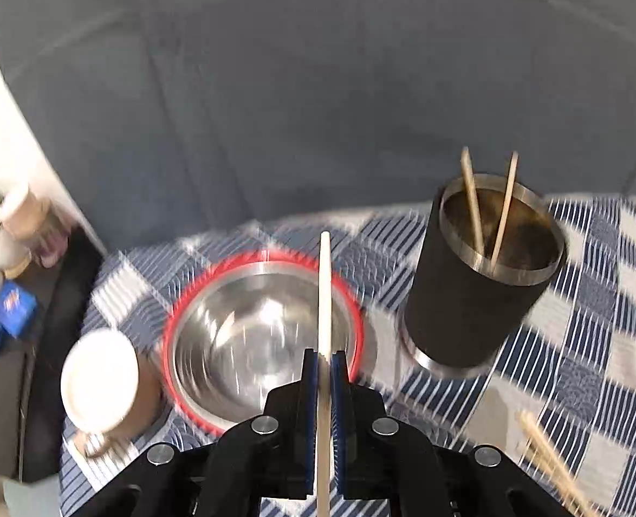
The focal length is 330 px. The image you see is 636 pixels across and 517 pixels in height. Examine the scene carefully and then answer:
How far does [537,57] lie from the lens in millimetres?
265

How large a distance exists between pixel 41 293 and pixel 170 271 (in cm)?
18.7

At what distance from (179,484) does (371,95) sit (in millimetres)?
346

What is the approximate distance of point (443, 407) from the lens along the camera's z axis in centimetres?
28.3

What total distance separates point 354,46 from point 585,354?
1.393 ft

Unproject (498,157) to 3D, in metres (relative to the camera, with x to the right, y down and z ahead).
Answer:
(0.240, -0.138, 0.385)

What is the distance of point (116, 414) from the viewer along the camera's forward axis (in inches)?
9.11

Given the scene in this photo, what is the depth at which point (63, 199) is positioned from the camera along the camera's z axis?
35.1 cm

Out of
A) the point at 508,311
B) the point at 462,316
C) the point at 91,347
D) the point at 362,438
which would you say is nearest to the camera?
the point at 362,438

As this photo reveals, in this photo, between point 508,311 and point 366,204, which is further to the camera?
point 366,204

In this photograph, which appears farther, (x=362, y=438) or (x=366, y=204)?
(x=366, y=204)

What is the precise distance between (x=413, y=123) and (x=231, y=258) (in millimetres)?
273

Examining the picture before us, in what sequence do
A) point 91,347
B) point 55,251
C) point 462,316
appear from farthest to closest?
point 55,251
point 91,347
point 462,316

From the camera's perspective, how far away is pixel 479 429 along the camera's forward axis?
26.4 cm

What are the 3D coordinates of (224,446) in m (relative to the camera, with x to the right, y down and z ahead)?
(-0.022, 0.044, 0.068)

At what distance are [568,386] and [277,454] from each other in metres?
0.366

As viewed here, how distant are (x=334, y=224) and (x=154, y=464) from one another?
394 millimetres

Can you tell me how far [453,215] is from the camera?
24.3cm

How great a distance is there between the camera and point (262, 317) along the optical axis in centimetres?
32.8

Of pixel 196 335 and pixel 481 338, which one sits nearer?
pixel 481 338

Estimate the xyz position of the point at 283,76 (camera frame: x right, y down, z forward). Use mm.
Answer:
(-33, -176, 287)

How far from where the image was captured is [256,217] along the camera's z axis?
1.420 feet

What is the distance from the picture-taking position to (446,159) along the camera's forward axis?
1.264ft
